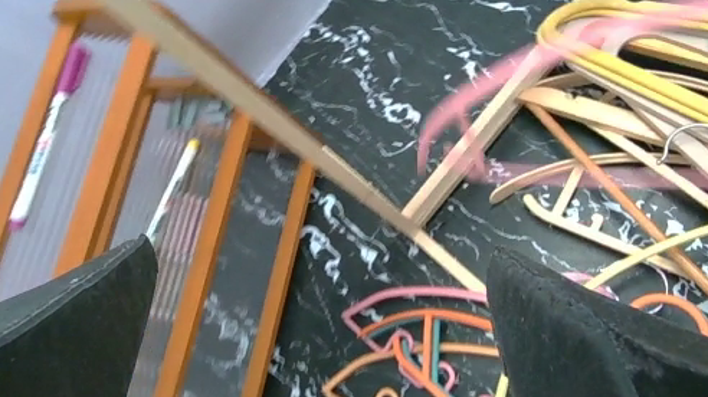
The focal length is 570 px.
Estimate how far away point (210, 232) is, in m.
0.485
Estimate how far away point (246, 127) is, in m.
0.505
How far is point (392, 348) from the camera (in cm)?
54.1
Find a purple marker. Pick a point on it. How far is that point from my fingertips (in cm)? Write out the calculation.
Where the fingertips would meet: at (316, 251), depth ≈ 14.9 cm
Purple marker: at (76, 64), depth ≈ 41.3 cm
Ahead = object depth - fingertip depth = 41.3 - 14.9 = 26.4 cm
Right of the fingertips ≈ -18.0 cm
Down from the fingertips ≈ -10.4 cm
Distance = √(ahead² + right² + down²) = √(26.4² + (-18.0)² + (-10.4)²) = 33.6 cm
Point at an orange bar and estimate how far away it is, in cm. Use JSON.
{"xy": [200, 272], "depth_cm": 47.8}
